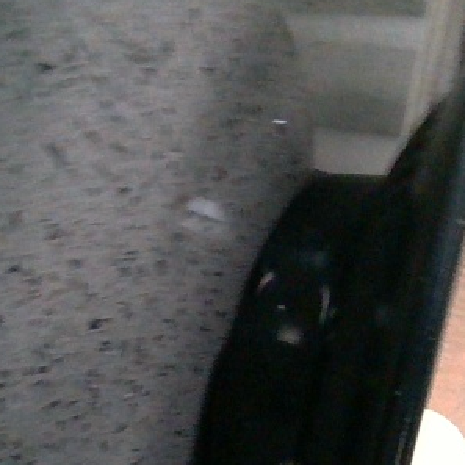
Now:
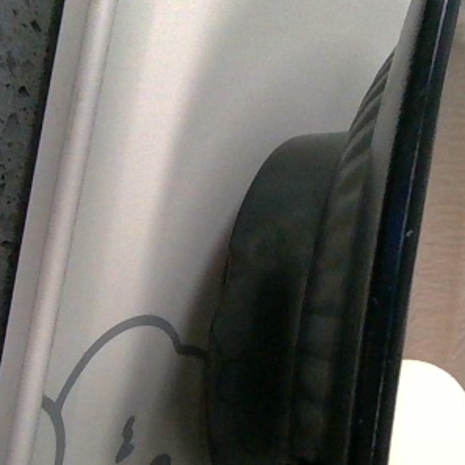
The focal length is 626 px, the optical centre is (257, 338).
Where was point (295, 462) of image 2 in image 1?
on the gripper
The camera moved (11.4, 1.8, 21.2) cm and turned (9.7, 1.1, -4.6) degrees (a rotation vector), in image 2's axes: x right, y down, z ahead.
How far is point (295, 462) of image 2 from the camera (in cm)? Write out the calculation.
In image 1: it moves with the camera, so can't triangulate
Estimated depth ≈ 9.2 cm
